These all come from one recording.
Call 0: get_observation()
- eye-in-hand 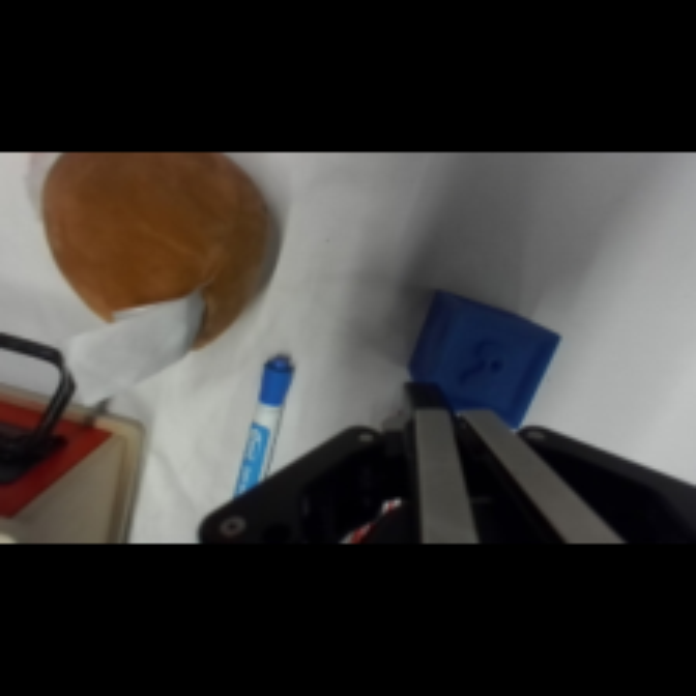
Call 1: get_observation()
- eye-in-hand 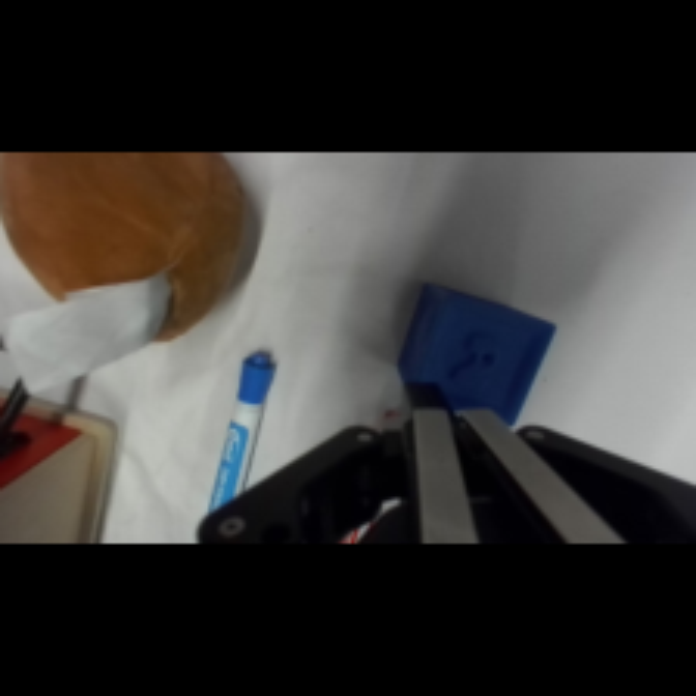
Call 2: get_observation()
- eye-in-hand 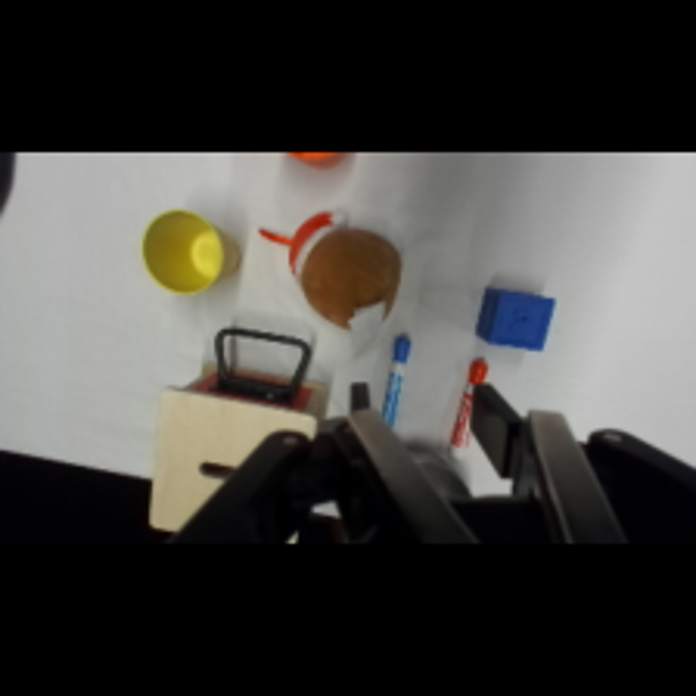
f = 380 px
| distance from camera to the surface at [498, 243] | 0.41 m |
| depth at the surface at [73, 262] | 0.44 m |
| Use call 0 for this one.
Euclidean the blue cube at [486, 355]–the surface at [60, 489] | 0.23 m |
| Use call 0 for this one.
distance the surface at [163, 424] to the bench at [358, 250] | 0.17 m |
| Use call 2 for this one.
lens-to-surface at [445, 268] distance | 0.42 m |
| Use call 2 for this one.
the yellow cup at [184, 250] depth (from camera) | 0.42 m |
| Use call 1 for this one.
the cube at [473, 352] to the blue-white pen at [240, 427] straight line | 0.14 m |
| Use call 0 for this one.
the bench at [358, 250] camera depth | 0.22 m |
